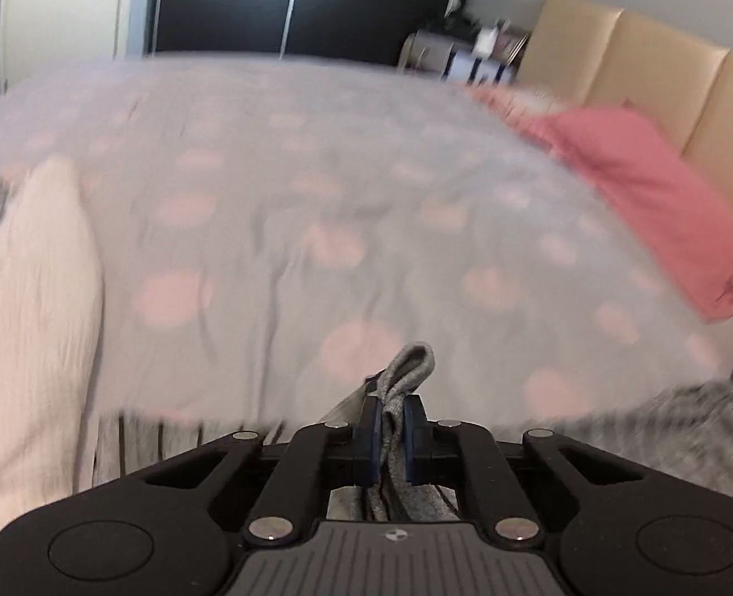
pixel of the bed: (337, 167)
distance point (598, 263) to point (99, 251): 64.1 centimetres.
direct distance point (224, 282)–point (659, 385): 46.3 centimetres.
